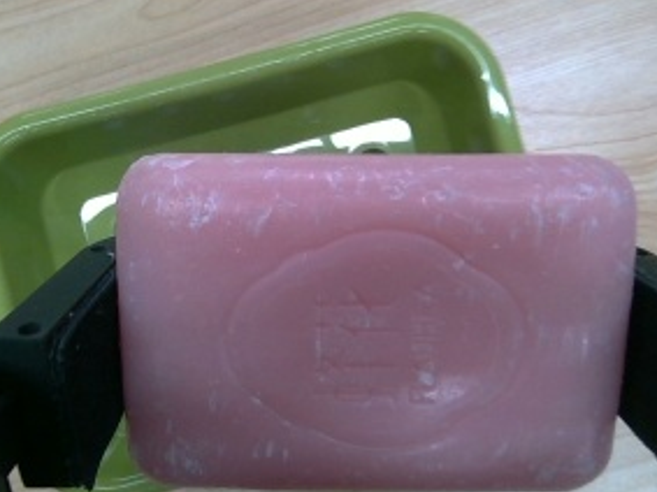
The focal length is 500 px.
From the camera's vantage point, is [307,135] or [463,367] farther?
[307,135]

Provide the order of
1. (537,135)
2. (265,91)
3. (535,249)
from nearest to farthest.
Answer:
(535,249) → (265,91) → (537,135)

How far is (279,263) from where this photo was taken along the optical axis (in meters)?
0.071

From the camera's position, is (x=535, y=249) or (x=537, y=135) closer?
(x=535, y=249)

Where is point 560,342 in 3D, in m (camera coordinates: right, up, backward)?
(0.034, -0.014, -0.075)

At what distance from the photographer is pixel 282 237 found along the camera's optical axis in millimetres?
71

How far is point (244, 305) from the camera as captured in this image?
7.2 cm

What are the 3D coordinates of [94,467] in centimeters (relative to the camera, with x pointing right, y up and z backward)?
(-3.5, -3.3, -7.3)

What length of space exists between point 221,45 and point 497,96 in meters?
0.084

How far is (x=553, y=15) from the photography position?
6.28 inches

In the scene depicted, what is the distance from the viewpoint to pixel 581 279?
2.89 inches

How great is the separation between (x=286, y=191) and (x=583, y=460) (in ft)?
0.200

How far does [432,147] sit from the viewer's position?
0.140 m

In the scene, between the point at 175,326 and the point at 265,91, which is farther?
the point at 265,91

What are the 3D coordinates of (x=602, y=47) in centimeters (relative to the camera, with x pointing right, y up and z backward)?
(8.5, 6.2, -16.0)

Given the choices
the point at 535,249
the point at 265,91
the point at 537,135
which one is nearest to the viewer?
the point at 535,249

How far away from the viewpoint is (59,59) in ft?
0.488

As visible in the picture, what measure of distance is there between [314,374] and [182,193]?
0.033 m

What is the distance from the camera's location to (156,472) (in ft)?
0.254

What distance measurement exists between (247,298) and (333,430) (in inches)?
0.95

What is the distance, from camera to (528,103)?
6.21 inches

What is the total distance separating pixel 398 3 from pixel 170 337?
0.130 m

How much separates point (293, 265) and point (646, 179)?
5.42 inches
